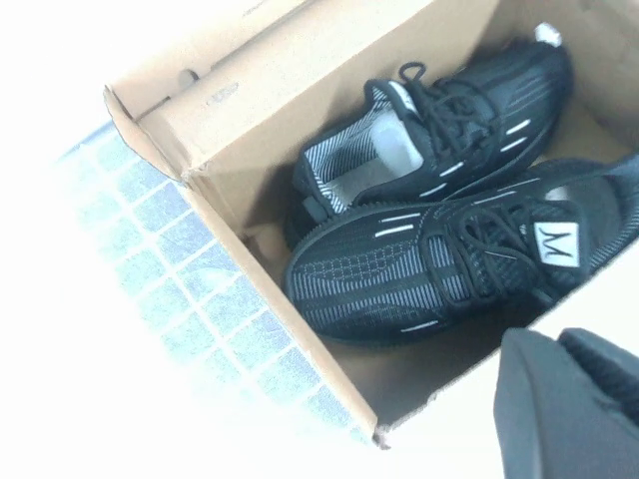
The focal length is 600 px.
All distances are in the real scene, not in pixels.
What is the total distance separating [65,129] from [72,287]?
150 mm

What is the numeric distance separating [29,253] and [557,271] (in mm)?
453

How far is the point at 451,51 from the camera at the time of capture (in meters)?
0.496

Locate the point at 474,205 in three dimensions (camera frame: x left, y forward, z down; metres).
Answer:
(-0.104, 0.393, -0.028)

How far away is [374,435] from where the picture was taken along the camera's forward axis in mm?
343

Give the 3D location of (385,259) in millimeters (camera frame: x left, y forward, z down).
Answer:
(-46, 397, 8)

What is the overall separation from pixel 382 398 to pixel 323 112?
0.727 ft

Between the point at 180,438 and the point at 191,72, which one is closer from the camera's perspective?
the point at 180,438

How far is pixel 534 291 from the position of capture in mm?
378

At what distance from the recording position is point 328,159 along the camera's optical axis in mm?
467

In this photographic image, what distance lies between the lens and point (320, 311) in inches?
15.74

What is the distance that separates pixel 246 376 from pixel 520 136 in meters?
0.289

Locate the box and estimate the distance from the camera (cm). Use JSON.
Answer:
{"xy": [283, 307], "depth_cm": 37.7}

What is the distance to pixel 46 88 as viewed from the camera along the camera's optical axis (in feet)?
1.718

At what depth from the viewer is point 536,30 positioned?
50.2 cm

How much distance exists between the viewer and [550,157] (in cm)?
51.2

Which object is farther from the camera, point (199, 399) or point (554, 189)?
point (199, 399)

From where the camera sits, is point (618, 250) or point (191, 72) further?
point (191, 72)
